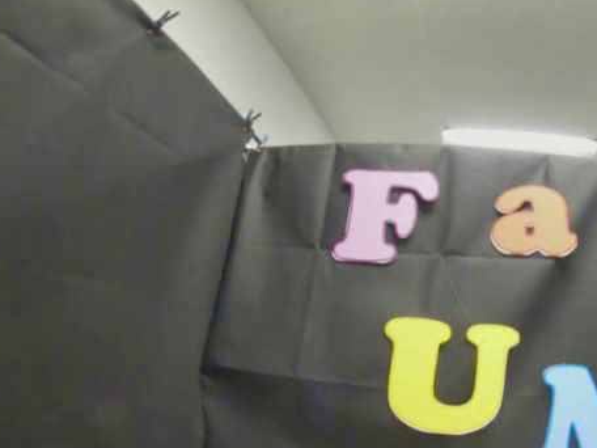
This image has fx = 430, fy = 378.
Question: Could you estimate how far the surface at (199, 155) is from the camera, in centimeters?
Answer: About 132.4 centimeters.

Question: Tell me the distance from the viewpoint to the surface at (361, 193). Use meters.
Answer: About 1.381 meters.

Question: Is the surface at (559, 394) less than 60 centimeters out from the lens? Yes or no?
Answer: No.

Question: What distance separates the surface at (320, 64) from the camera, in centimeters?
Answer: About 299.8 centimeters.

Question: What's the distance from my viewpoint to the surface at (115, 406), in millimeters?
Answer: About 832 millimeters.

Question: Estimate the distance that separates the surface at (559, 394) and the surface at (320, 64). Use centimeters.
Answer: About 290.6 centimeters.

